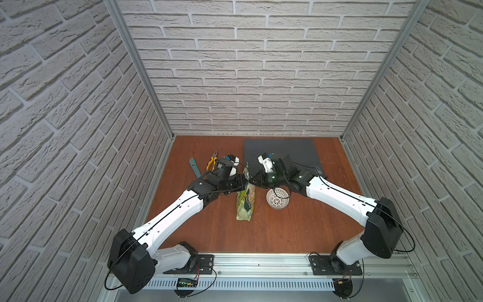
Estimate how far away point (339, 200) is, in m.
0.497
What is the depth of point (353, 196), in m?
0.493
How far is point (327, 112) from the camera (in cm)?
112.6
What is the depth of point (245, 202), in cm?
77.4
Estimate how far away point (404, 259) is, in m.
0.796
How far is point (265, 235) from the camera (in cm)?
83.4
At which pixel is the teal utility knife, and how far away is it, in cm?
(194, 164), 106.5 cm
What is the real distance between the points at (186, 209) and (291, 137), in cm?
91.2
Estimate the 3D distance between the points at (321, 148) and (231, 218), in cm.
73.7
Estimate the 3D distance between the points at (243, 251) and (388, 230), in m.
0.561
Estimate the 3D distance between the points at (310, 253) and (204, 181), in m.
0.548
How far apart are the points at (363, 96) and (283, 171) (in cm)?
75.7
